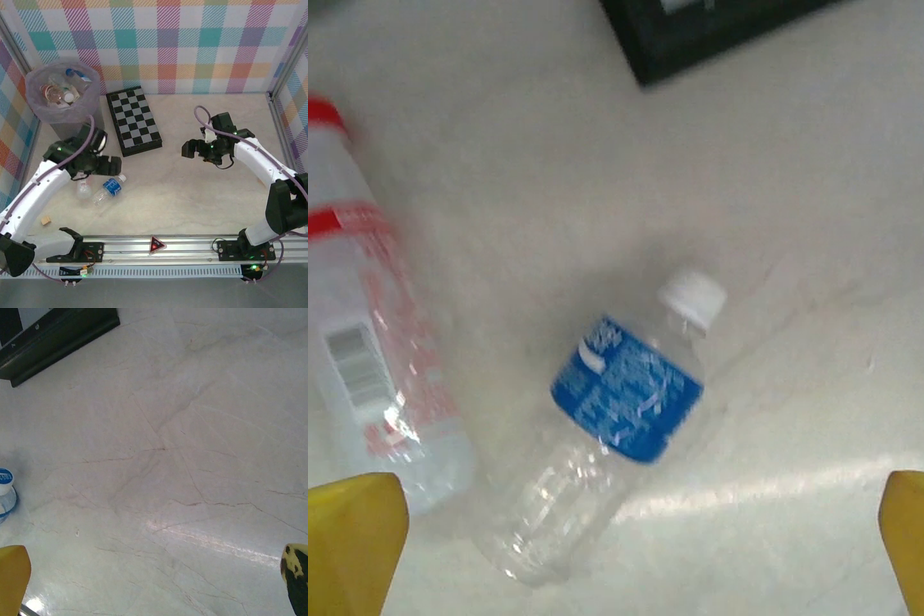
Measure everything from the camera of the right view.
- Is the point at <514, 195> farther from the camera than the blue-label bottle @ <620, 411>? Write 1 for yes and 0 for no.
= 1
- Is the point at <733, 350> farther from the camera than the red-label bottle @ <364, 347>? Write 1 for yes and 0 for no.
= 1
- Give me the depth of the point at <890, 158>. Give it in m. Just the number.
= 0.281
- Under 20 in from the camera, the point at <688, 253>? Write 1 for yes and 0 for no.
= 1
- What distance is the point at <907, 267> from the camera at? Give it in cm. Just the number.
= 28.3
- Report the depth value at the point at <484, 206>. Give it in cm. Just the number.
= 27.7
